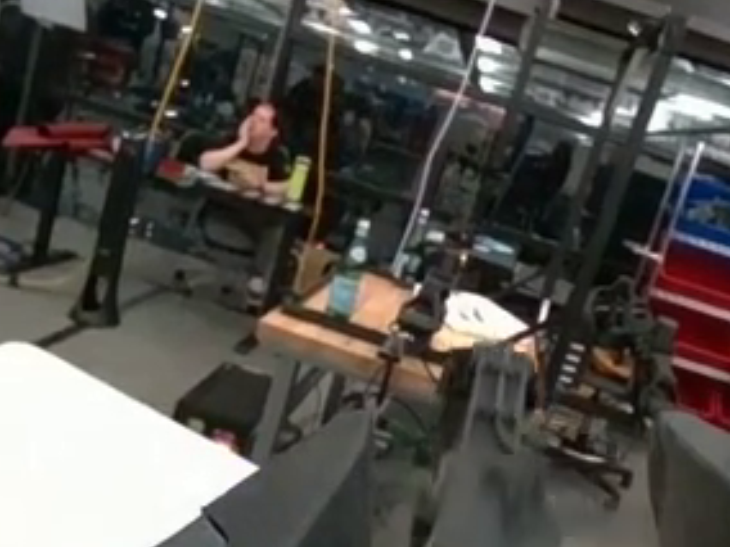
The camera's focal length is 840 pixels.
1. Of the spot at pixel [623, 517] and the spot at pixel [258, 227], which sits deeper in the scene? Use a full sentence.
Comparing the spot at pixel [623, 517] with the spot at pixel [258, 227], the object at greater depth is the spot at pixel [258, 227].
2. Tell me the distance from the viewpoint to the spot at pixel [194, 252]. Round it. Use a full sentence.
The image puts the spot at pixel [194, 252] at a depth of 4.8 meters.
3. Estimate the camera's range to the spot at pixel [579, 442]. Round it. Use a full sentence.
The distance between the lens and the spot at pixel [579, 442] is 3.6 meters.
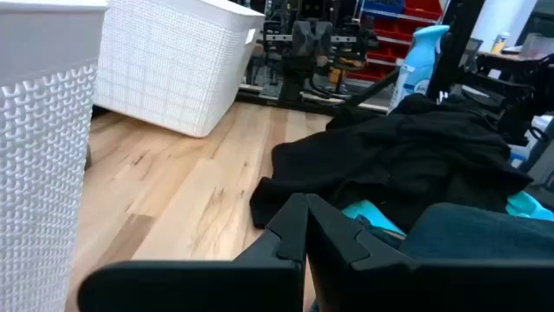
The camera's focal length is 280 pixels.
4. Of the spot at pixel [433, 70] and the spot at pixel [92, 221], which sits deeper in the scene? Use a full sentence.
Comparing the spot at pixel [433, 70] with the spot at pixel [92, 221], the object at greater depth is the spot at pixel [433, 70].
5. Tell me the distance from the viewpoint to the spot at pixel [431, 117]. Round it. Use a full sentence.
The image puts the spot at pixel [431, 117] at a depth of 0.5 meters.
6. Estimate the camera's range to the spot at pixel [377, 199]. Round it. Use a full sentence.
The distance between the lens and the spot at pixel [377, 199] is 0.4 meters.
